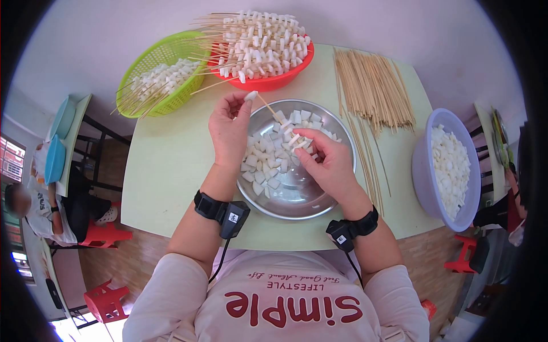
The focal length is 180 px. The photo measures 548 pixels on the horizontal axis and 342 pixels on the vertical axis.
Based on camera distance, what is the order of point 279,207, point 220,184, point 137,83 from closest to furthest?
point 220,184 → point 279,207 → point 137,83

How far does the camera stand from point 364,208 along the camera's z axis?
0.814 feet

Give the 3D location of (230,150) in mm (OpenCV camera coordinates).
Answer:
(-51, -22, 262)

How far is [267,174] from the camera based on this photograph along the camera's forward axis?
35.2 cm

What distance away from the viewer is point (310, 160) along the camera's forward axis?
0.853 feet

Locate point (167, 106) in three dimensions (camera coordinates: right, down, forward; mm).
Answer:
(-235, -142, 358)

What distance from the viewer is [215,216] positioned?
0.280 meters

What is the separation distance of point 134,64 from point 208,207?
1.662ft

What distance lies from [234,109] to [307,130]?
0.143m

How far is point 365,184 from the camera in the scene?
0.336 m

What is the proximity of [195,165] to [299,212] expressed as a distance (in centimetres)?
24.0

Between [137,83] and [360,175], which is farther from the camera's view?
[137,83]

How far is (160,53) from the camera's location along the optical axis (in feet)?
1.362

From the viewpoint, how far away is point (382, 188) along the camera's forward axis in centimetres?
33.0

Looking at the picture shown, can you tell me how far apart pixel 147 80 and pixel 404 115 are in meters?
0.671

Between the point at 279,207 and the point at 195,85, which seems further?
the point at 195,85

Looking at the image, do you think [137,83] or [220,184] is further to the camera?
[137,83]

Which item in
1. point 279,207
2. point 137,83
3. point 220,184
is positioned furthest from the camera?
point 137,83

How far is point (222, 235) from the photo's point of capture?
0.278m

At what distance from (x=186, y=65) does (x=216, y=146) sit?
290mm

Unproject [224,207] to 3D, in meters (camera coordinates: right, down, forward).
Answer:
(-0.067, 0.071, 0.284)

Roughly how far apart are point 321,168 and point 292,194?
0.371 ft

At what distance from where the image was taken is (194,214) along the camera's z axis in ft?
0.904
